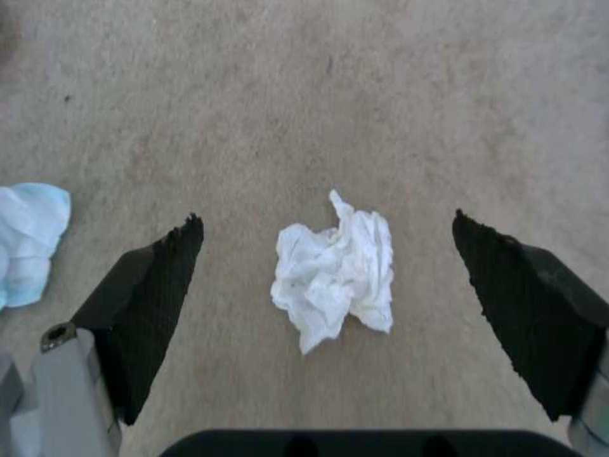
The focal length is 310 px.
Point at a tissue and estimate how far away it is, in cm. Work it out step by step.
Pixel: (333, 276)
Endpoints: (272, 284), (393, 252)
Apparent span = √((393 - 272)² + (284 - 252)²) = 125 px
True span ≈ 11.1 cm
Distance from the camera = focal length × true span / apparent span = 310 × 11.1 / 125 = 27.5 cm
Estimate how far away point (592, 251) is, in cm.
28.1
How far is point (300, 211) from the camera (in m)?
0.308
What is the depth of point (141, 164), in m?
0.337
